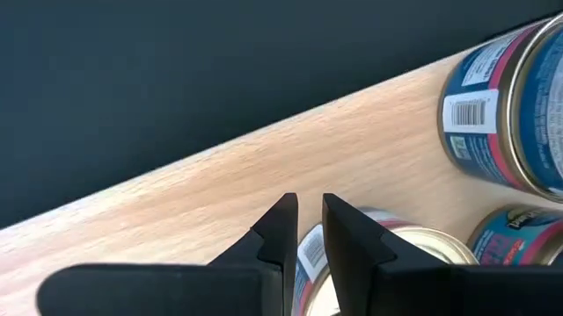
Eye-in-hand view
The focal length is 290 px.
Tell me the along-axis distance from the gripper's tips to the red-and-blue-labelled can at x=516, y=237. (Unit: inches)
1.1 in.

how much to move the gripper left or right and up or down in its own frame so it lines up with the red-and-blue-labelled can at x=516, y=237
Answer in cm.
Right by 11.0 cm and down by 3.2 cm.

